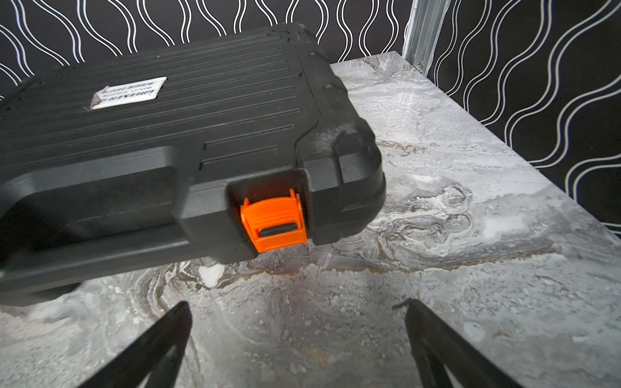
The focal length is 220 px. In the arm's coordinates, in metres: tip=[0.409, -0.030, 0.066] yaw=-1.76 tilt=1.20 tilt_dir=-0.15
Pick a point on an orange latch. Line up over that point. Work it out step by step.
Orange latch: at (273, 223)
Going straight down, the gripper lands at: (311, 340)
Offset right in the picture ≈ -0.020 m
Offset up in the picture ≈ 0.050 m
Picture right, in the arm's axes = (cos(yaw), sin(yaw)) = (cos(-1.76), sin(-1.76)) = (-0.188, -0.982)
Picture up, in the arm's axes = (-sin(yaw), cos(yaw)) = (0.982, -0.188)
Move = offset right × picture right + offset up × picture up = -0.020 × (-0.188, -0.982) + 0.050 × (0.982, -0.188) = (0.053, 0.010) m
Target = tip + move = (0.409, -0.030) + (0.053, 0.010) = (0.462, -0.020) m
Distance to move = √(0.053² + 0.010²) = 0.054 m
Lined up already (within 0.02 m)? 0.054 ≥ 0.02, so no
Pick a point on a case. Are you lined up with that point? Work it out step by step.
Case: at (168, 134)
Going straight down, the gripper lands at: (311, 340)
Offset right in the picture ≈ -0.095 m
Offset up in the picture ≈ 0.105 m
Picture right, in the arm's axes = (cos(yaw), sin(yaw)) = (cos(-1.76), sin(-1.76)) = (-0.188, -0.982)
Picture up, in the arm's axes = (-sin(yaw), cos(yaw)) = (0.982, -0.188)
Move = offset right × picture right + offset up × picture up = -0.095 × (-0.188, -0.982) + 0.105 × (0.982, -0.188) = (0.121, 0.074) m
Target = tip + move = (0.409, -0.030) + (0.121, 0.074) = (0.530, 0.044) m
Distance to move = √(0.121² + 0.074²) = 0.142 m
Lined up (within 0.02 m)? 0.142 ≥ 0.02, so no
